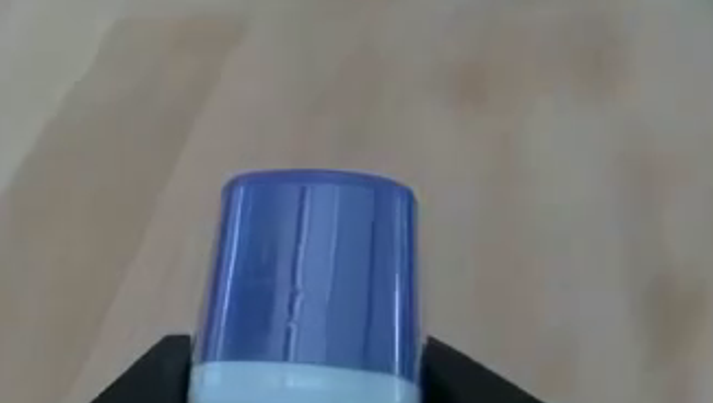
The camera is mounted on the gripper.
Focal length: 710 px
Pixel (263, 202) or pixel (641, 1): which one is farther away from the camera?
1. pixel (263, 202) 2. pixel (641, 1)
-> 2.
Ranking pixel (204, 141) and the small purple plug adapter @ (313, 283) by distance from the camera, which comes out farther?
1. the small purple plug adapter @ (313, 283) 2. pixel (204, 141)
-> 2.
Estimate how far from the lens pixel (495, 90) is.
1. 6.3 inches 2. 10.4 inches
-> 2.
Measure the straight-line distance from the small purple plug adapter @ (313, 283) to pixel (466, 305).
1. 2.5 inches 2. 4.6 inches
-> 2.
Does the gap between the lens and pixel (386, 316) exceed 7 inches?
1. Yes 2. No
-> 2.
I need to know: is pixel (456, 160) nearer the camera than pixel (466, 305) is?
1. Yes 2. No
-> 2.
